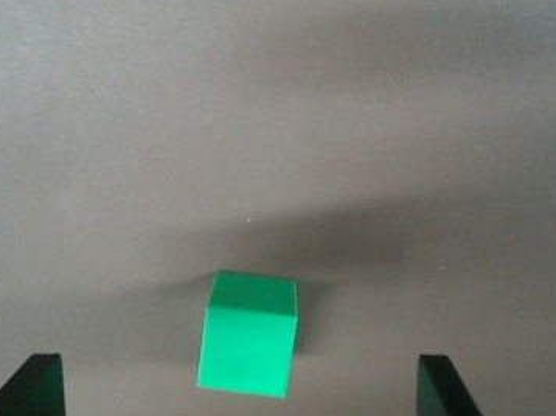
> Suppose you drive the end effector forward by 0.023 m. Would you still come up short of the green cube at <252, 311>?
yes
